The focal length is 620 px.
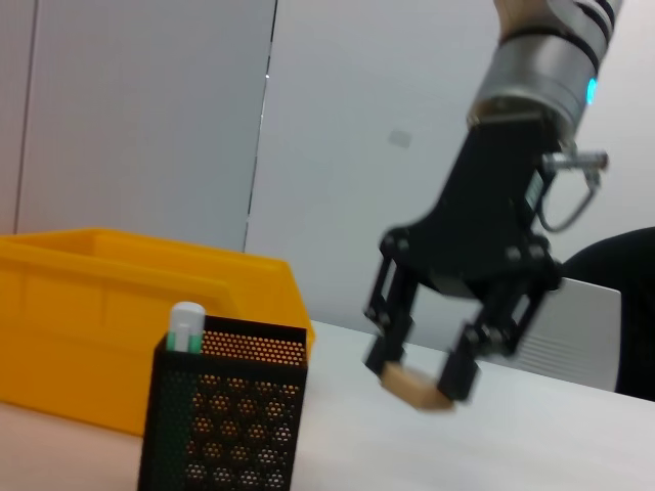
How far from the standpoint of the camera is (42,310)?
1.428ft

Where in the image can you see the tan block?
[416, 388]

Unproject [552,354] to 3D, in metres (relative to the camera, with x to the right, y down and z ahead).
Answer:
(0.478, 0.219, 1.298)

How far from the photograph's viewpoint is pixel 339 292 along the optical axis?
88.5cm

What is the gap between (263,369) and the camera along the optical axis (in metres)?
0.282

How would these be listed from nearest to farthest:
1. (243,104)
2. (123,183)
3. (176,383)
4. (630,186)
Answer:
(176,383), (123,183), (243,104), (630,186)

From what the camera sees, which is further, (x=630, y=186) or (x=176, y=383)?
(x=630, y=186)

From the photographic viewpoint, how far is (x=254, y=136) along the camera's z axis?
2.885ft

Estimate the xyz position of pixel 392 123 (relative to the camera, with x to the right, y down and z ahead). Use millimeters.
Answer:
(98, -171, 849)

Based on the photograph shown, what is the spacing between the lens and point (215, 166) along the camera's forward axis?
2.618 feet

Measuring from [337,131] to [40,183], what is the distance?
433mm

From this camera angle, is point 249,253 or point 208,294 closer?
point 208,294

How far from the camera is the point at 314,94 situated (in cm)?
86.9

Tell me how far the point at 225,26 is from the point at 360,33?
0.621 feet

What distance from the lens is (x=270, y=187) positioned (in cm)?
89.4

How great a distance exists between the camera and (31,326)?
439 millimetres

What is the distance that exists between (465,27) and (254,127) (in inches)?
12.20
